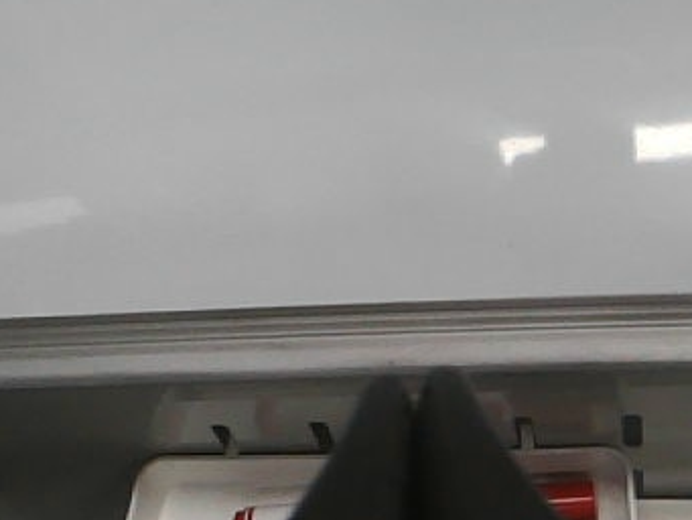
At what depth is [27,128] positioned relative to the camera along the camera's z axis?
0.279 m

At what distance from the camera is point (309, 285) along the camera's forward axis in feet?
0.872

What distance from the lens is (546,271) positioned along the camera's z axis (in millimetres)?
249

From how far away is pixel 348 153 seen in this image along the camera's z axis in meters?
0.258

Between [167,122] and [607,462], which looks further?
[607,462]

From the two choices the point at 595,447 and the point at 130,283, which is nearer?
the point at 130,283

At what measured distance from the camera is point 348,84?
25.5 cm

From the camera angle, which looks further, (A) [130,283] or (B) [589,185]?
(A) [130,283]

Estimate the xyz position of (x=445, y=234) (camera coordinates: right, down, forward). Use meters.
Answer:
(0.026, -0.006, 0.254)

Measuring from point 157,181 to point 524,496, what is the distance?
20.2 centimetres

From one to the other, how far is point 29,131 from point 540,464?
0.724 feet

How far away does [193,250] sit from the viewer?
10.74 inches

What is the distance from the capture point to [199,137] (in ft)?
0.878

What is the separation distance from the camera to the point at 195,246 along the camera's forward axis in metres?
0.272

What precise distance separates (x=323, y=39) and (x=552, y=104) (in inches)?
2.42

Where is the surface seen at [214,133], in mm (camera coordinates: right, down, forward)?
(-35, -34, 266)

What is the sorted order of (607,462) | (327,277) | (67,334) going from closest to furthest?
1. (327,277)
2. (67,334)
3. (607,462)

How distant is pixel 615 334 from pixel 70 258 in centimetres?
14.9

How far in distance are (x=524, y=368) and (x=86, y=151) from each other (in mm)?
131

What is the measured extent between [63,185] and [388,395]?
19.5 cm

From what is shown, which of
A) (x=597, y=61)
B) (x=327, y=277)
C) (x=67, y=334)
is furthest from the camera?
(x=67, y=334)

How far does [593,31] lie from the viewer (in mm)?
237

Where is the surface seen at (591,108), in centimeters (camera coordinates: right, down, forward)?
(6.1, -3.7, 24.0)
